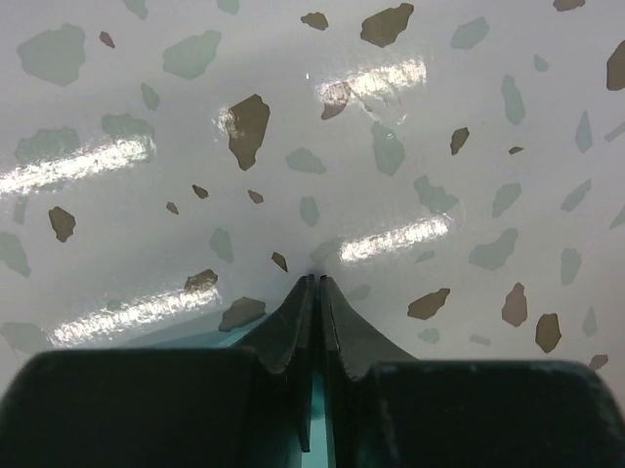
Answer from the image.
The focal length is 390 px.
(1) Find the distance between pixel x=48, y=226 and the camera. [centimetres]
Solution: Roughly 13cm.
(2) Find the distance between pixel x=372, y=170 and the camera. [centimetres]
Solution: Roughly 14cm.
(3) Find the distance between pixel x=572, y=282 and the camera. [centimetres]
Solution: Roughly 17cm.
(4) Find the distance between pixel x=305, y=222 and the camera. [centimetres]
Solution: Roughly 14cm.
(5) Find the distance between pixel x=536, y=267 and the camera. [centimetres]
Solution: Roughly 16cm.
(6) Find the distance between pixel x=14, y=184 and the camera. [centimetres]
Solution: Roughly 13cm.
